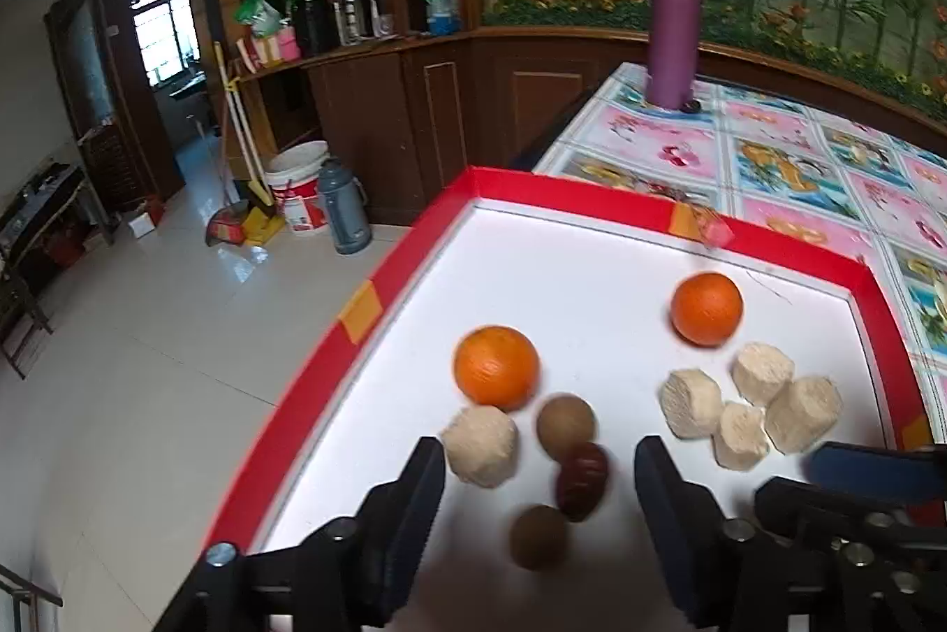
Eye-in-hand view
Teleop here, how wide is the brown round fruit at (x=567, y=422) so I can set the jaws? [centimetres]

around 2.0 cm

